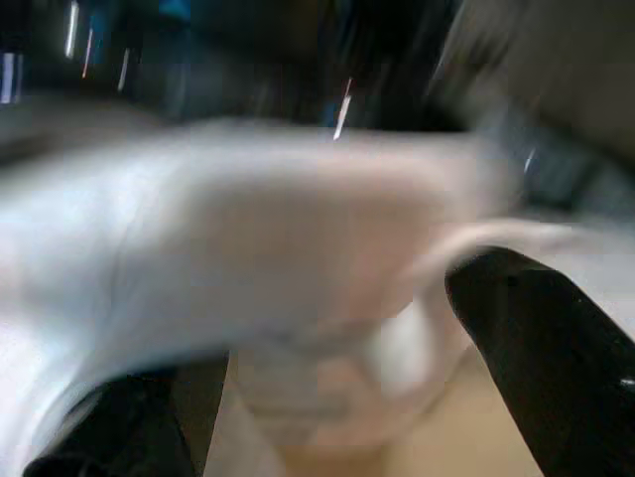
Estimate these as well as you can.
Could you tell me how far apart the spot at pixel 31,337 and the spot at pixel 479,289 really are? Approximately 92 millimeters
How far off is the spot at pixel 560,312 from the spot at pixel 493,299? Approximately 15 millimeters
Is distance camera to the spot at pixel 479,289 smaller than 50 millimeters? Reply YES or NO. NO
